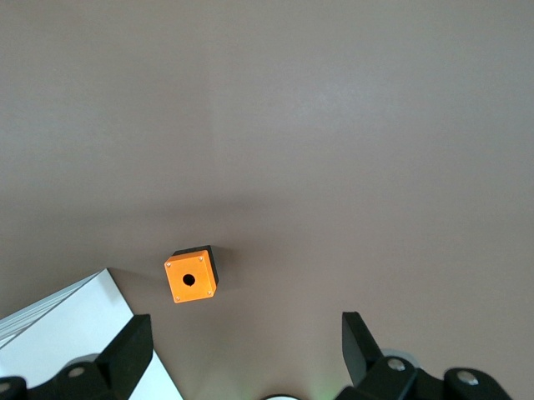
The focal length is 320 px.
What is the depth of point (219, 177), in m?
0.59
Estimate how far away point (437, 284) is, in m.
0.62
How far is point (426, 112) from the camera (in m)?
0.56
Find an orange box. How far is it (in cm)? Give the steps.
Location: (189, 268)
Edge pixels: (168, 280), (215, 269)
Size in the image = √((215 − 168)² + (280 − 269)²) = 48 px
Actual size ≈ 8.3 cm
Distance = focal length × actual size ÷ size in the image = 320 × 8.3 ÷ 48 = 55.3 cm
